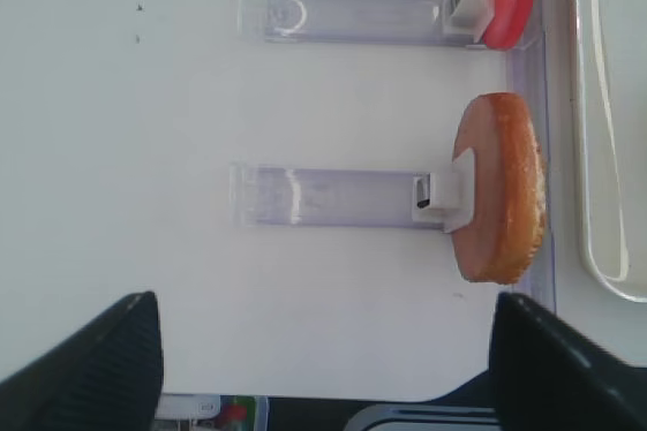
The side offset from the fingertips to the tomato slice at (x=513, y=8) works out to 9.8 centimeters right.
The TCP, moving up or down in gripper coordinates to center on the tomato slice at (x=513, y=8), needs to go 4.8 centimeters up.
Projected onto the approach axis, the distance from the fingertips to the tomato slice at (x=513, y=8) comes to 19.8 centimeters.
